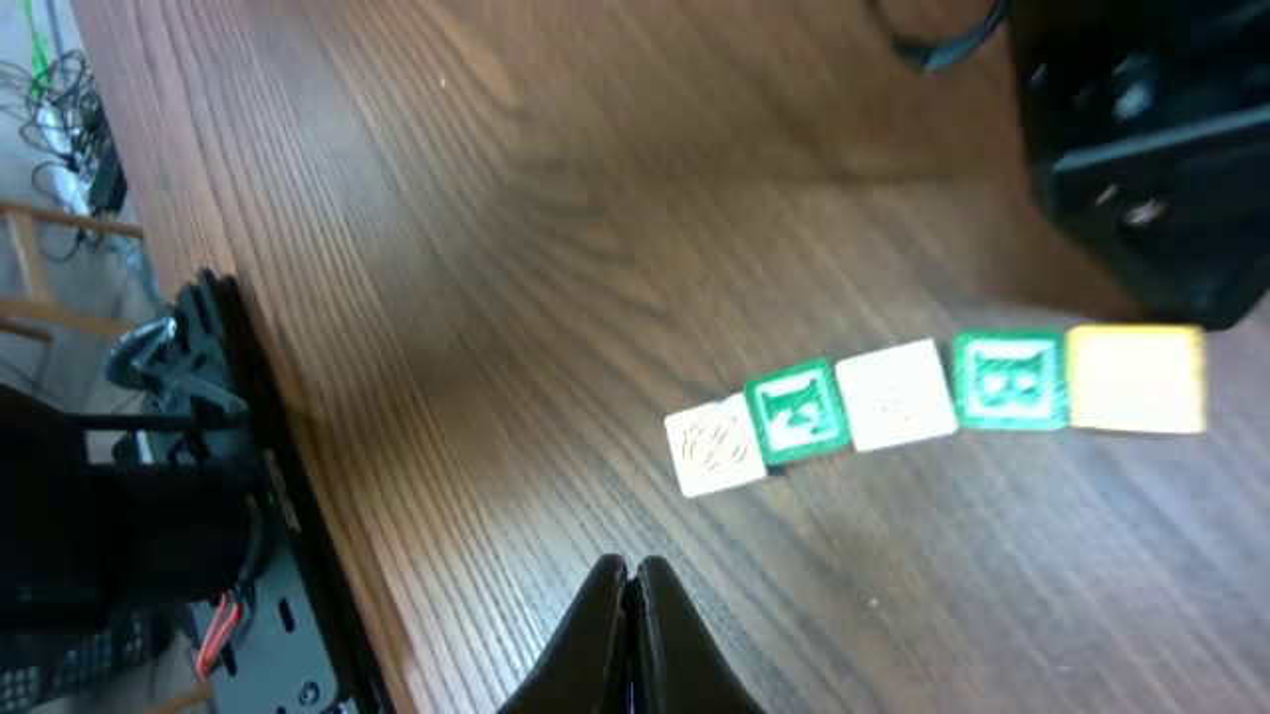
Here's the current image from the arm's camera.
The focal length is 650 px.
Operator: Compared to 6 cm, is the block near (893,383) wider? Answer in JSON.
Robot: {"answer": false}
